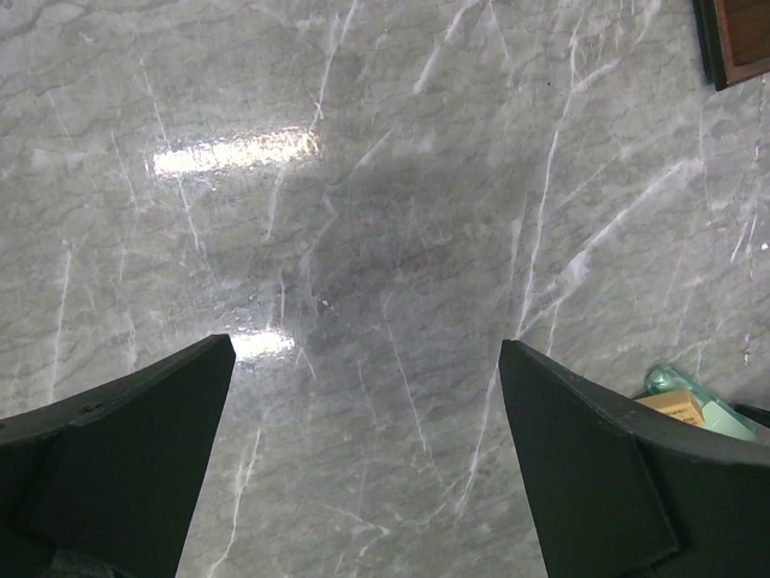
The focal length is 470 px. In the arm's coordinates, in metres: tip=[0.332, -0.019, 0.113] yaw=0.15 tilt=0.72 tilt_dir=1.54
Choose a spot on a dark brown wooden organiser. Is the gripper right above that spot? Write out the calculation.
Dark brown wooden organiser: at (734, 27)
Going straight down, the gripper lands at: (343, 291)
Gap right in the picture ~ 0.190 m
Gap up in the picture ~ 0.134 m
Picture right, in the arm's axes = (cos(yaw), sin(yaw)) = (cos(0.15), sin(0.15)) = (0.989, 0.149)
Picture up, in the arm's axes = (-sin(yaw), cos(yaw)) = (-0.149, 0.989)
Move = gap right * picture right + gap up * picture up = 0.190 * (0.989, 0.149) + 0.134 * (-0.149, 0.989) = (0.168, 0.161) m
Target = tip + move = (0.332, -0.019) + (0.168, 0.161) = (0.500, 0.142) m
Length of the move = sqrt(0.168**2 + 0.161**2) = 0.233 m
Lined up (within 0.02 m)? 0.233 >= 0.02, so no
